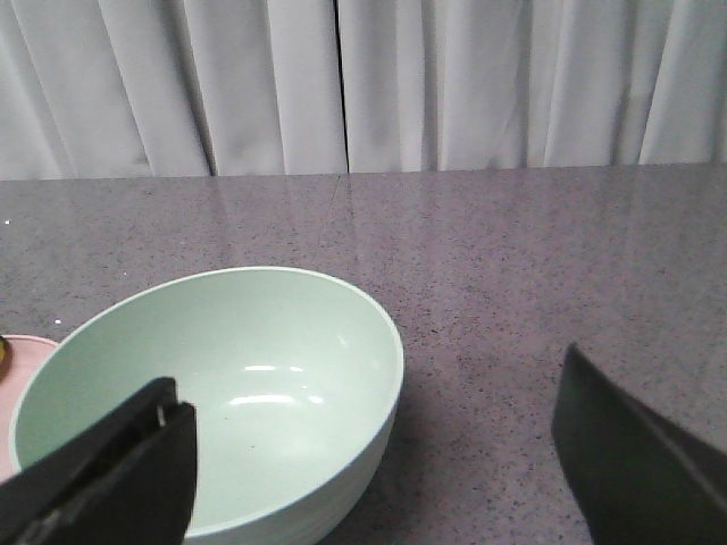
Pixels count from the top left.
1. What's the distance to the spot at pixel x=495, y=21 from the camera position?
26.6 in
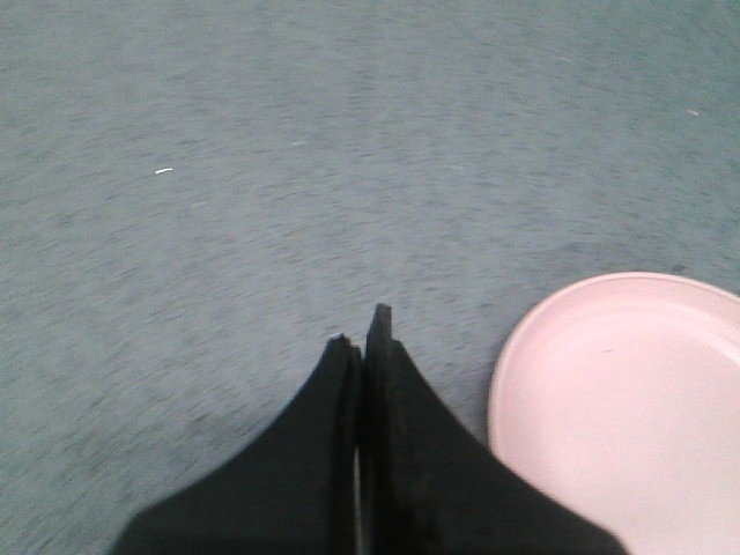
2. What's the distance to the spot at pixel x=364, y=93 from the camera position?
17.1 in
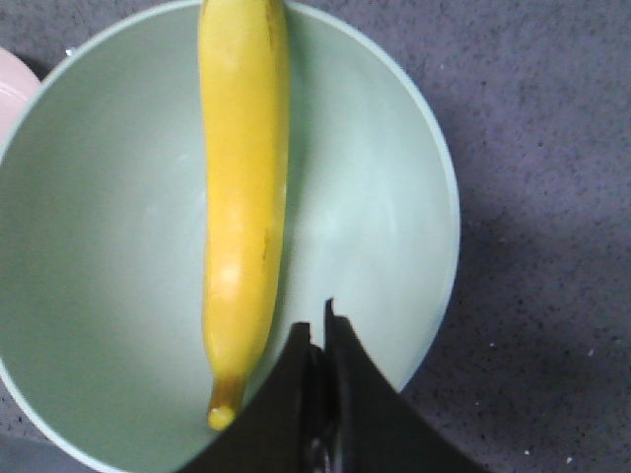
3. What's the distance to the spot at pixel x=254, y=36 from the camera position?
7.5 in
